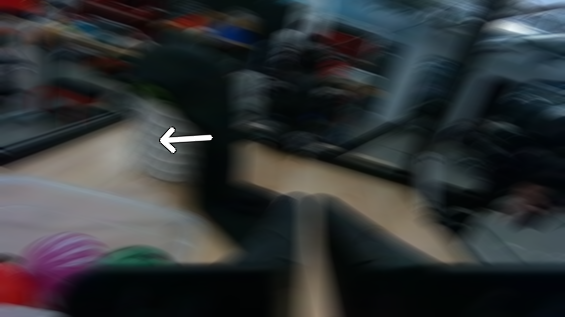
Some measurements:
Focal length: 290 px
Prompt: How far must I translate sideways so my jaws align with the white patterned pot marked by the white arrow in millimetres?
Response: left by 197

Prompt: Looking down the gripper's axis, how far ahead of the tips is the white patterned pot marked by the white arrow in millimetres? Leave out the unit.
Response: 321

